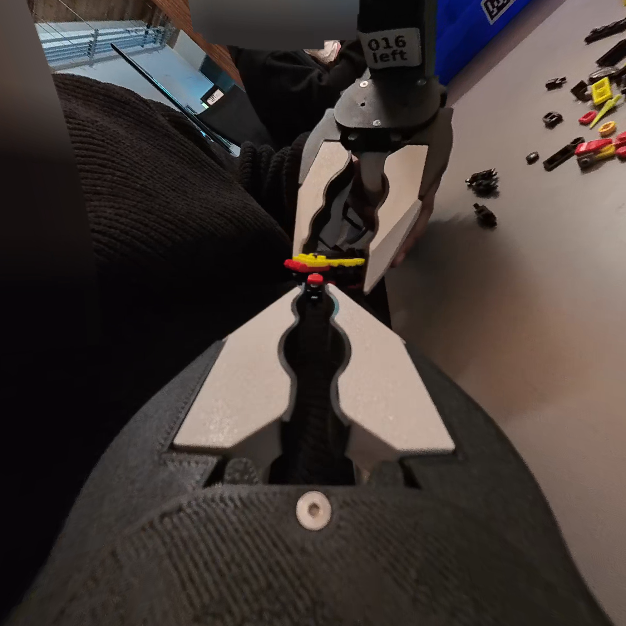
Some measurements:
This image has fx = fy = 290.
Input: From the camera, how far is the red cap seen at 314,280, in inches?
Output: The camera is 5.8 inches from the red cap seen at 314,280.
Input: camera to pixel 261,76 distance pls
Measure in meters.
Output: Roughly 0.803 meters from the viewpoint.
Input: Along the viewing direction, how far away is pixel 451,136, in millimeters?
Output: It's about 179 millimeters away.
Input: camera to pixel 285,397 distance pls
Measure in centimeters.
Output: That's 7.6 centimeters.
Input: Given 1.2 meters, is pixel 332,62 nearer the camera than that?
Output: Yes.
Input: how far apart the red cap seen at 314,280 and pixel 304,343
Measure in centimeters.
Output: Close to 8.9 centimeters.
